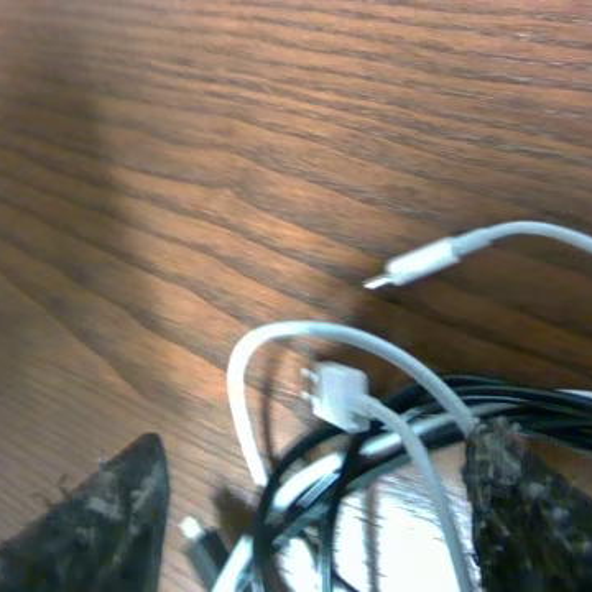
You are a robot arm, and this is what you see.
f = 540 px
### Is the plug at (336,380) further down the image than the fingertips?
nope

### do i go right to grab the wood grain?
nope

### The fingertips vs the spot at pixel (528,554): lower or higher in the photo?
higher

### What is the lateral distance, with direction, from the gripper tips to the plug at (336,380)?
0.008 m to the right

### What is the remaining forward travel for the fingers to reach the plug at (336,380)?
about 0.050 m

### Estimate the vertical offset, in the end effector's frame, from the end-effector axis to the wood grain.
0.030 m up

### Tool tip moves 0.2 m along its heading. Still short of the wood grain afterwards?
nope

